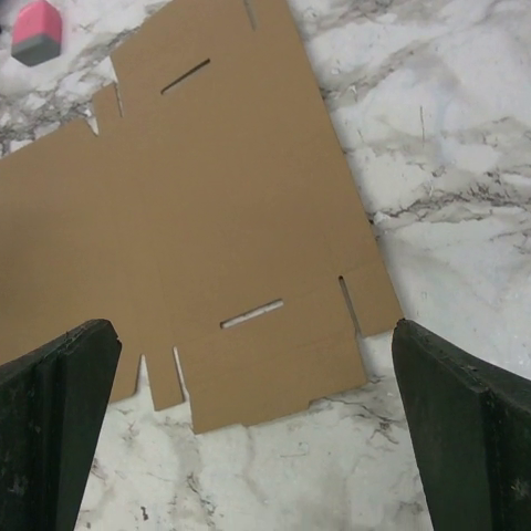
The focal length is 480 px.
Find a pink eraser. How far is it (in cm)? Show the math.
Pixel: (37, 30)
Endpoints: (13, 31), (61, 34)
Apparent span = √((61 - 13)² + (34 - 31)²) = 48 px
Actual span ≈ 4.5 cm
Depth = focal length · actual span / apparent span = 480 · 4.5 / 48 = 45.0 cm
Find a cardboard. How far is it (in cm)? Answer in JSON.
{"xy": [160, 224], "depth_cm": 36.7}
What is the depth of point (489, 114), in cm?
27.9
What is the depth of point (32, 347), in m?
0.40
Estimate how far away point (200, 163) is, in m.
0.36
